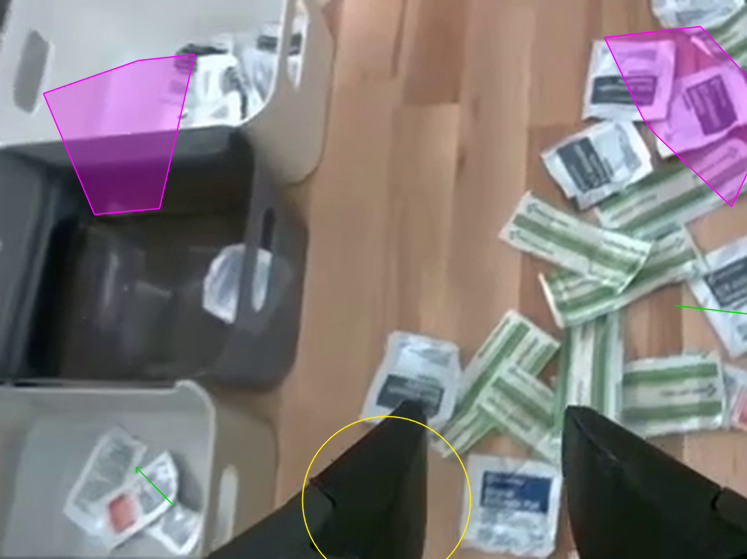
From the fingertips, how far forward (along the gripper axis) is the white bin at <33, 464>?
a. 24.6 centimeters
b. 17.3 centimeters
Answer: a.
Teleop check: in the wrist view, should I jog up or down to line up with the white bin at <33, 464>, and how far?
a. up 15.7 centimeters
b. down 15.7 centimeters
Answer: b.
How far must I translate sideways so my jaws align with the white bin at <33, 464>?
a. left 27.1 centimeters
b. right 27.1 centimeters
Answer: a.
